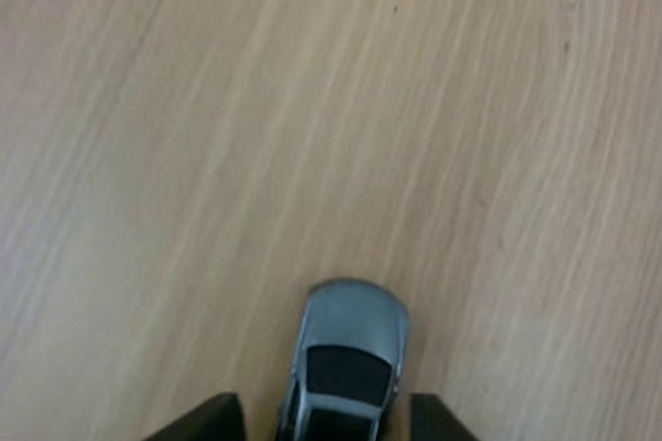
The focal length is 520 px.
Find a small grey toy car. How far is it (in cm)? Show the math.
Position in the image: (336, 433)
Opposite edges: (281, 410), (382, 434)
Span in the image = √((382 − 281)² + (434 − 410)²) = 104 px
Actual span ≈ 2.3 cm
Depth = focal length × actual span / span in the image = 520 × 2.3 / 104 = 11.5 cm
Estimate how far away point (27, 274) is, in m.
0.127
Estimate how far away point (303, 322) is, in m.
0.121
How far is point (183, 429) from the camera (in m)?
0.092
